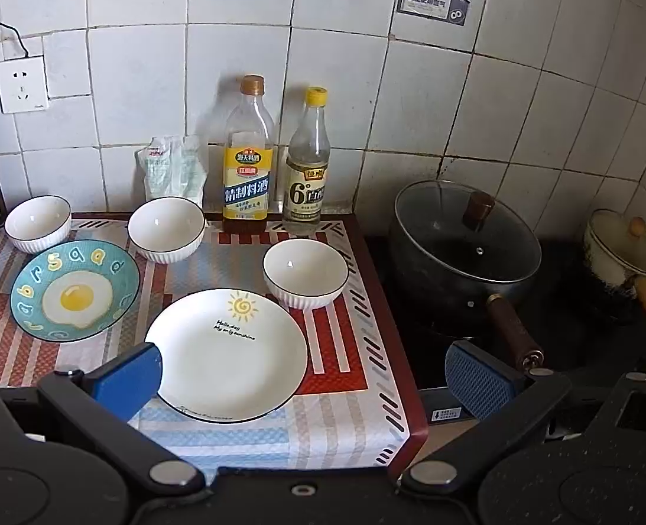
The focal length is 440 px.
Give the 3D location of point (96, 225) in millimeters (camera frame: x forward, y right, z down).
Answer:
(682, -385, -61)

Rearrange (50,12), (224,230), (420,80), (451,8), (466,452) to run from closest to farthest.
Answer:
(466,452) → (50,12) → (451,8) → (420,80) → (224,230)

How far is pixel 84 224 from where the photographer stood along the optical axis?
68.0 centimetres

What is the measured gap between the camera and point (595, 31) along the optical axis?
622 millimetres

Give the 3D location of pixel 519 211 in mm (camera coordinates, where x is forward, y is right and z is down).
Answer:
(894, 428, -107)

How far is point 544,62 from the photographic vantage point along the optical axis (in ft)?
2.17

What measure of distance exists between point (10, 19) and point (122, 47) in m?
0.19

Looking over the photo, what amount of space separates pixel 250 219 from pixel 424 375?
0.36 metres

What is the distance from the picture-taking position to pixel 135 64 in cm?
55.9

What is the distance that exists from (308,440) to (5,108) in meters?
0.66

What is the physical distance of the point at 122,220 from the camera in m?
0.70

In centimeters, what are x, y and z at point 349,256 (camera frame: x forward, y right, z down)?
(72.1, 4.3, -1.0)

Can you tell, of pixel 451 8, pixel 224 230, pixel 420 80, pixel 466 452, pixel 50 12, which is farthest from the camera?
pixel 224 230

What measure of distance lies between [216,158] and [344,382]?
0.41 metres

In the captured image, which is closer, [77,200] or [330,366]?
[330,366]

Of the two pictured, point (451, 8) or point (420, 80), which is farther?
point (420, 80)

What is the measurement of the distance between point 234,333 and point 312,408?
142mm

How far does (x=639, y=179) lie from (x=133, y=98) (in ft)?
3.71

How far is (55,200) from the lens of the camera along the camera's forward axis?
0.63m

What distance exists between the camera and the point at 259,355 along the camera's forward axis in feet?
1.79

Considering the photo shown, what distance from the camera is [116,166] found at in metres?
0.67

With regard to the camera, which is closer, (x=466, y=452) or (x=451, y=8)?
(x=466, y=452)

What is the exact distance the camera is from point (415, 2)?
0.57 m
